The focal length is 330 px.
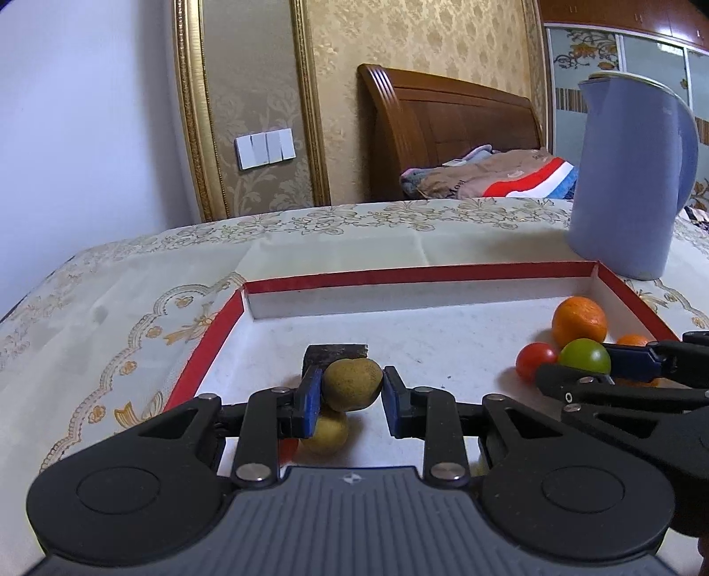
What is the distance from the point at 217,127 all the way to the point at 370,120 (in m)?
0.588

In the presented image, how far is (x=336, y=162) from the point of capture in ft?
3.428

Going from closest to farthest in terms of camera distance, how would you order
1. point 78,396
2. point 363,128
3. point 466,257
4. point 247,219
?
point 78,396, point 466,257, point 247,219, point 363,128

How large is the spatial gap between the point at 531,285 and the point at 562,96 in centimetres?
357.7

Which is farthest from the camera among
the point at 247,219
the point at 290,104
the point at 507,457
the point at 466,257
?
the point at 290,104

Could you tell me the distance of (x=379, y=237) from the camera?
0.399m

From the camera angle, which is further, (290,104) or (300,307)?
(290,104)

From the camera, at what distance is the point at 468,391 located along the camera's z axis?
185mm

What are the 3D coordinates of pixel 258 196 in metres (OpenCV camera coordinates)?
(-0.254, -0.268, 0.860)

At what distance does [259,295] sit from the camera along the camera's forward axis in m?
0.250

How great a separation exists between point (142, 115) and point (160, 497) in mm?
912

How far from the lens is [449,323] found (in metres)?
0.241

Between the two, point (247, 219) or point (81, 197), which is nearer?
point (247, 219)

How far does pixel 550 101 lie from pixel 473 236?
3129mm

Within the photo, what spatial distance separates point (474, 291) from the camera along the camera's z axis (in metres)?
0.251

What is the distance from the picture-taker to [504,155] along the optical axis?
1.339m

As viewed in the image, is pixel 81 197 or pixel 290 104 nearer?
pixel 81 197

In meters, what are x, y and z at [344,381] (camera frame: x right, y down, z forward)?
(-0.003, 0.036, 0.137)

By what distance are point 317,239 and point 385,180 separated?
2.612 feet

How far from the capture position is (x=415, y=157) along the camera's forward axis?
1.102 metres

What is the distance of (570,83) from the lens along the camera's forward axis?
89.79 inches

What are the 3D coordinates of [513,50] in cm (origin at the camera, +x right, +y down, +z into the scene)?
(117.0, -176.0, 169.2)
